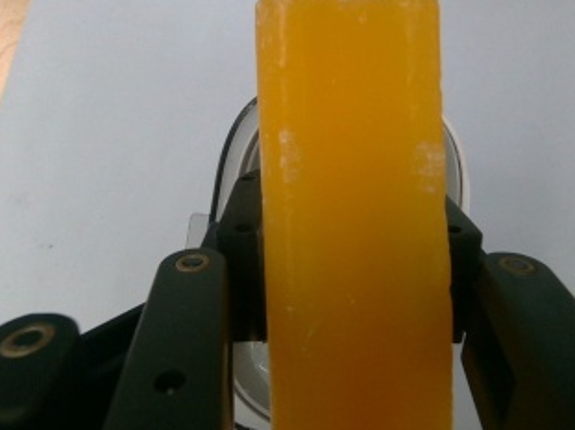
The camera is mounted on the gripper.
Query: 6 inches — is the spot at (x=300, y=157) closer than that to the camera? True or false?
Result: True.
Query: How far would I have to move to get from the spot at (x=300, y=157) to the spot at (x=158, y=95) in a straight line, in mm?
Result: ~163 millimetres.
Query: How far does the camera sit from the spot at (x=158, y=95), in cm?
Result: ~21.2 centimetres.
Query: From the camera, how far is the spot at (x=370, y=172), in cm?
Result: ~7.4 centimetres.
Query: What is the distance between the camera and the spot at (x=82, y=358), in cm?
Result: ~6.4 centimetres.
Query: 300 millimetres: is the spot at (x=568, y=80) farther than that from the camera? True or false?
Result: False.
